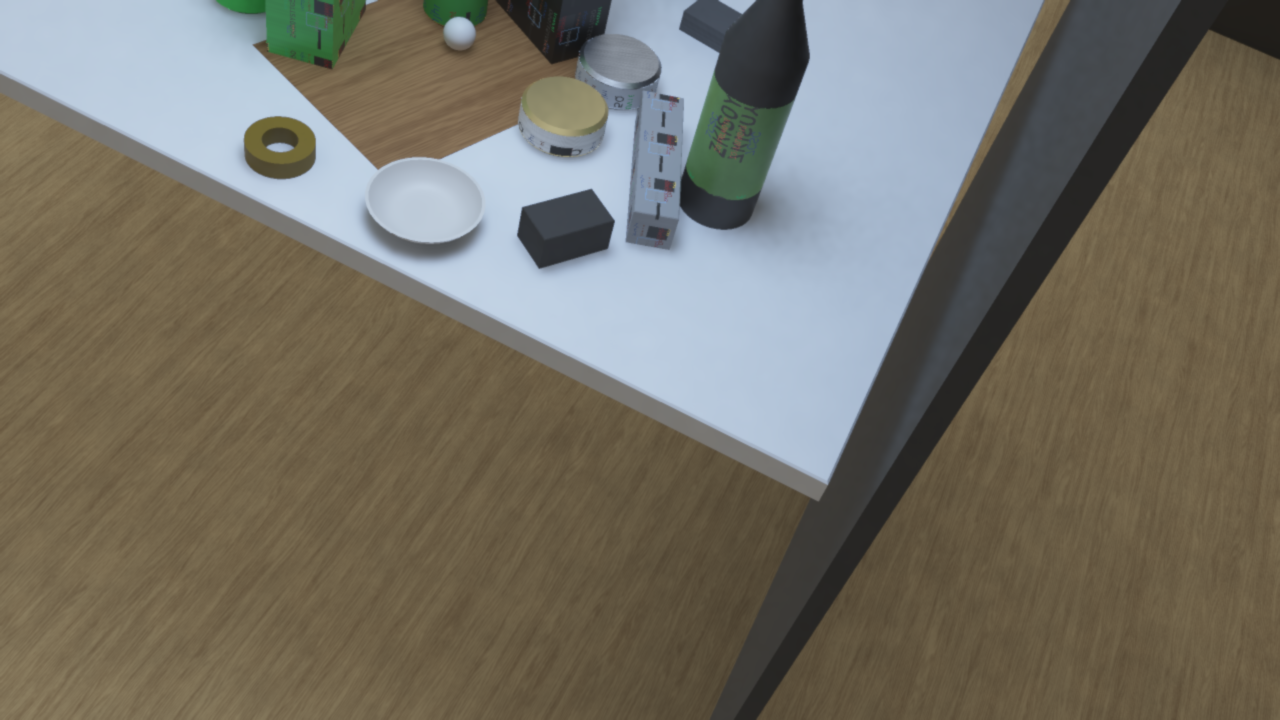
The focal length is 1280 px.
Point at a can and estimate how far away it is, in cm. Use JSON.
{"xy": [563, 116], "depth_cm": 121.8}
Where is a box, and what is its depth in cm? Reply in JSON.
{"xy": [565, 228], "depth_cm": 112.2}
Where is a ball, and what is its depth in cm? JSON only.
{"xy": [459, 33], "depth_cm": 127.8}
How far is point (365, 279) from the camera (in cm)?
228.4
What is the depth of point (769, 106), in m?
1.100
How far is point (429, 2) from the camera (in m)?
1.307
